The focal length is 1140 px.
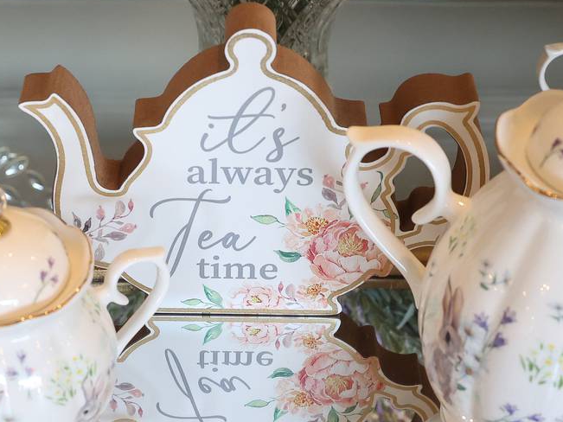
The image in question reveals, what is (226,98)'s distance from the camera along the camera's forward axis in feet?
1.87

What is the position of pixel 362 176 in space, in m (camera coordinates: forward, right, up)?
(0.60, 0.04, 0.02)

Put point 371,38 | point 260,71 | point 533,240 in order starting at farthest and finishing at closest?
point 371,38
point 260,71
point 533,240

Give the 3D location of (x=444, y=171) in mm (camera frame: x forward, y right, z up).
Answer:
(507, 72, 17)

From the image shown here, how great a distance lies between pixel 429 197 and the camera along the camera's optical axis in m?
0.65

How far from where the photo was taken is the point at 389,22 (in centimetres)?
85

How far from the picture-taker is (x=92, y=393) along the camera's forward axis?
1.66 ft

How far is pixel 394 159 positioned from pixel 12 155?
285 mm

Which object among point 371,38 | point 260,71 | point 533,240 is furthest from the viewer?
point 371,38

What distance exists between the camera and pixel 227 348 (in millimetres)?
646

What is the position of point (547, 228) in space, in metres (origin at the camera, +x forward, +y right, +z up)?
(0.45, 0.11, -0.01)

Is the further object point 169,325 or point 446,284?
point 169,325

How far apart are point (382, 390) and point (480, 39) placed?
12.6 inches

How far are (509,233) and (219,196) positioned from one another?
188 mm

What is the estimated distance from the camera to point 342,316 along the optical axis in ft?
2.17

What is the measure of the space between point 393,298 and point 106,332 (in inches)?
8.4

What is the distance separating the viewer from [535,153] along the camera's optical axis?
450 mm

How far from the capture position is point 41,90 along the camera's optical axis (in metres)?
0.57

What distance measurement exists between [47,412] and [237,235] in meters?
0.16

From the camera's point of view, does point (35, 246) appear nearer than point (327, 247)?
Yes

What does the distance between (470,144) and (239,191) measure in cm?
12

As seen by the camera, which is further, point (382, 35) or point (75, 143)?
point (382, 35)

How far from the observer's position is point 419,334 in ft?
1.88
